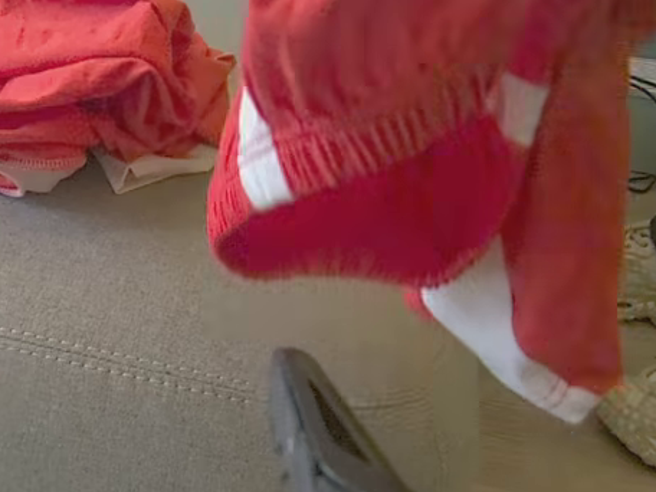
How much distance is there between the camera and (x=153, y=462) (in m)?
0.339

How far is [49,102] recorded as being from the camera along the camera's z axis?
12.49 inches

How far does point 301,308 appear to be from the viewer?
1.229ft

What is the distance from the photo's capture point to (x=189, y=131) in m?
0.385

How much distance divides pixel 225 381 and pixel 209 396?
0.011 meters

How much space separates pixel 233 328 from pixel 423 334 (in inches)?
4.20

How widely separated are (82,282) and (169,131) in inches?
3.71

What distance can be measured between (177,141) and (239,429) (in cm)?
16.3

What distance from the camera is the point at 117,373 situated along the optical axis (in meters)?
0.335

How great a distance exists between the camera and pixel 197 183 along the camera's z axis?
43.3cm

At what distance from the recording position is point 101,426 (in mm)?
335

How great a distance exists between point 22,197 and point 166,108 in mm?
111

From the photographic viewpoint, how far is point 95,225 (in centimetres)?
38.5

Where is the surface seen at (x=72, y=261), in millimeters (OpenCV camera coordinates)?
(-137, 7, 362)

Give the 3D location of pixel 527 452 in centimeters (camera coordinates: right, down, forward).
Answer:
(22.1, 23.7, 87.0)

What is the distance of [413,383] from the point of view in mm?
378

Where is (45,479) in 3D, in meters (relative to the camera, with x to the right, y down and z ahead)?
(-0.147, 0.124, 0.344)
